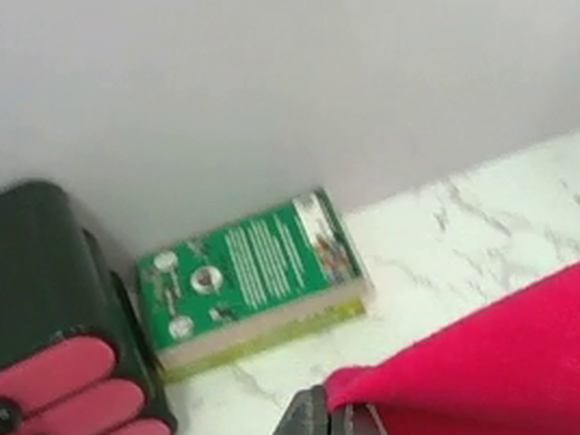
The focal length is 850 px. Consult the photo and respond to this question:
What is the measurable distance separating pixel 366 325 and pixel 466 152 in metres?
0.215

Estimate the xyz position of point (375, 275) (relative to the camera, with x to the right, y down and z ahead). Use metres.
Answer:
(0.083, 0.057, 0.812)

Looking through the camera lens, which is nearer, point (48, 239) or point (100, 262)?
point (48, 239)

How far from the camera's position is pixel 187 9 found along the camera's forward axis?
0.687 m

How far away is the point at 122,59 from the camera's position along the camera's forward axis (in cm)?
70.2

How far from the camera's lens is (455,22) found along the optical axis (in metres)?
0.756

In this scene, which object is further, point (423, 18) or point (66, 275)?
point (423, 18)

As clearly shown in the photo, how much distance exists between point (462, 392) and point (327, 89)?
0.637 m

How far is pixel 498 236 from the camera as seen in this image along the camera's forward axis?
806 mm

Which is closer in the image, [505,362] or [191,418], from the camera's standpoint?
[505,362]

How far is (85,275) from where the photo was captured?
2.217 ft

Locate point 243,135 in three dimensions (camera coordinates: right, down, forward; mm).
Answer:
(-41, -73, 780)

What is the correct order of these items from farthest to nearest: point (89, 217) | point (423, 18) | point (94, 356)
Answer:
point (89, 217) > point (423, 18) > point (94, 356)

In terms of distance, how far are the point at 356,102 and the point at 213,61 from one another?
14.1cm

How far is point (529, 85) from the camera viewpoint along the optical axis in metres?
0.821

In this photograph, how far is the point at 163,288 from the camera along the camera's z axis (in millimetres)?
801

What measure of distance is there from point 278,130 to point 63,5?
0.711 feet

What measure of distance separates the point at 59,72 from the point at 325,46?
8.66 inches

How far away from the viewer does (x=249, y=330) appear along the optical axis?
760 millimetres

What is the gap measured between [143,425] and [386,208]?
331mm

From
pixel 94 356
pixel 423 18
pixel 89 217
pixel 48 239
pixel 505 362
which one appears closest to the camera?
pixel 505 362

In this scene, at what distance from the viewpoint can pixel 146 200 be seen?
80.3 cm

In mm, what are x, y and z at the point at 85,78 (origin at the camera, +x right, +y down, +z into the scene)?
(-164, -110, 706)
